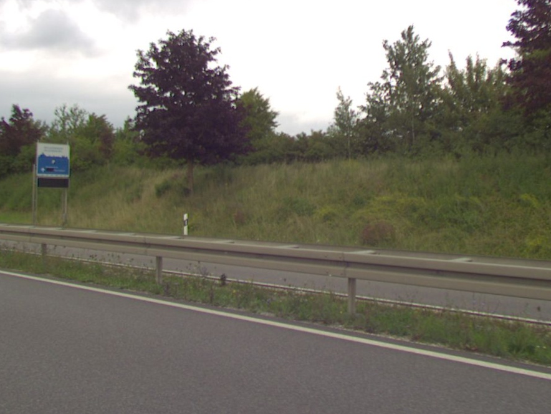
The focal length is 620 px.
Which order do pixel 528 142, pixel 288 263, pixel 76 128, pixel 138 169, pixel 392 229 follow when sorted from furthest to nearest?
pixel 76 128 → pixel 138 169 → pixel 528 142 → pixel 392 229 → pixel 288 263

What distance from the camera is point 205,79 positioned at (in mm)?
34463

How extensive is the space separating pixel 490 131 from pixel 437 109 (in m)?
7.20

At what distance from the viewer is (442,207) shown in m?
22.9

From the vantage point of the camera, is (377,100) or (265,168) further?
(265,168)

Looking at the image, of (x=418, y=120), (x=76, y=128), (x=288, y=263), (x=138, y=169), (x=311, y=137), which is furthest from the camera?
(x=76, y=128)

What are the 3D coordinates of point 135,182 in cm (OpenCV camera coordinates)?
(-1037, -181, 4644)

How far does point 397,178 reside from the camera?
27.3 meters

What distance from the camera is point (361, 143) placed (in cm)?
3448

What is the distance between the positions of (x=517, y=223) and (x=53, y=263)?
1468cm

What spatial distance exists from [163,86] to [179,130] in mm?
2617

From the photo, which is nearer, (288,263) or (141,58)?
(288,263)

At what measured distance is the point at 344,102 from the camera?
35.9 meters

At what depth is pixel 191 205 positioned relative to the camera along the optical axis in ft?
113

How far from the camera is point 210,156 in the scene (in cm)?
3481

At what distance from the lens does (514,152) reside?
27.9m

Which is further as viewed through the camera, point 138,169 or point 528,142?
point 138,169

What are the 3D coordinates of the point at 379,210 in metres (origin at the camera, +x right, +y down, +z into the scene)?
(4.18, 0.12, 24.82)

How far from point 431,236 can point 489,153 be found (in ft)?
28.8

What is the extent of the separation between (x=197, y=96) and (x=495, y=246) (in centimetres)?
1938

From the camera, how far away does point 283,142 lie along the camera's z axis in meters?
42.5

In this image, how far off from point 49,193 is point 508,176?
4002cm

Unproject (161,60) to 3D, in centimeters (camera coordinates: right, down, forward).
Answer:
(-637, -795, 3453)
